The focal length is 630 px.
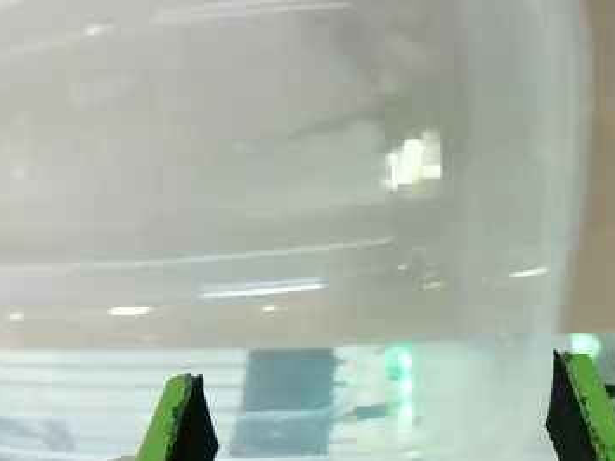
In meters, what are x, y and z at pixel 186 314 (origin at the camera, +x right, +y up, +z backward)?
(-0.062, -0.043, -0.317)

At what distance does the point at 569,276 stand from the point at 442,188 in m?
0.082

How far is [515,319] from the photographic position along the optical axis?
30.0cm

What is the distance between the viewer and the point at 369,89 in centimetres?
23.4

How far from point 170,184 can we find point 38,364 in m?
0.172

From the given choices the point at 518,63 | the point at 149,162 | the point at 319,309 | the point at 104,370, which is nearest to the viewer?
the point at 518,63

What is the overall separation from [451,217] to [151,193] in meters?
0.131

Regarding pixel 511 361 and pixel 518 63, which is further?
pixel 511 361

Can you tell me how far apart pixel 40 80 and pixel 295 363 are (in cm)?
19.3

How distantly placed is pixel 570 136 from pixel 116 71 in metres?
0.184

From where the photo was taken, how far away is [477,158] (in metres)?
0.248

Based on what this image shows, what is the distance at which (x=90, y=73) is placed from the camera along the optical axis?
23.9 centimetres

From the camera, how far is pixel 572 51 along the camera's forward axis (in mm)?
216

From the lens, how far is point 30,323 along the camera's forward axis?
335 mm

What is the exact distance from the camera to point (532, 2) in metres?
0.207

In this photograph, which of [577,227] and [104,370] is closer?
[577,227]

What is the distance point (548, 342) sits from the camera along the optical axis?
1.007 ft

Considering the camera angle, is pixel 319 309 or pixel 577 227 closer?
pixel 577 227

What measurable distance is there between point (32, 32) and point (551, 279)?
255 millimetres

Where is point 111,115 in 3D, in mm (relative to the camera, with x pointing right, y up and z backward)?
(-82, 48, -250)

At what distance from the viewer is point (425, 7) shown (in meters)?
0.212

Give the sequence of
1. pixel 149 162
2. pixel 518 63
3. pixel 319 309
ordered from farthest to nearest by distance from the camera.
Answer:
pixel 319 309 → pixel 149 162 → pixel 518 63

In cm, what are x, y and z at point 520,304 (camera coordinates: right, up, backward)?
(10.3, -3.6, -29.3)
